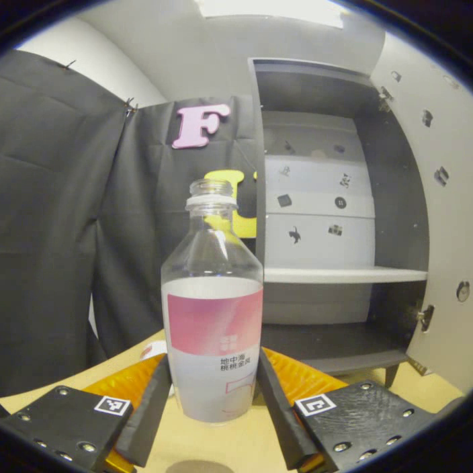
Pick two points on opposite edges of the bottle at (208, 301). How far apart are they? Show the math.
True size: about 5.4 cm
Opposite edges: (162, 301), (262, 301)
Size in the image = 262 - 162 = 100 px
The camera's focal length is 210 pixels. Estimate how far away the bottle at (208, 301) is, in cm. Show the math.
Distance = focal length * true size / size in the image = 210 * 5.4 / 100 = 11.3 cm
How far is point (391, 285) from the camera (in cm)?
42.5
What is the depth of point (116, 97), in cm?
96.2
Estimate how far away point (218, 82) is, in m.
1.858
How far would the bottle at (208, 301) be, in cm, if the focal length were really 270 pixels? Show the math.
Distance = focal length * true size / size in the image = 270 * 5.4 / 100 = 14.6 cm
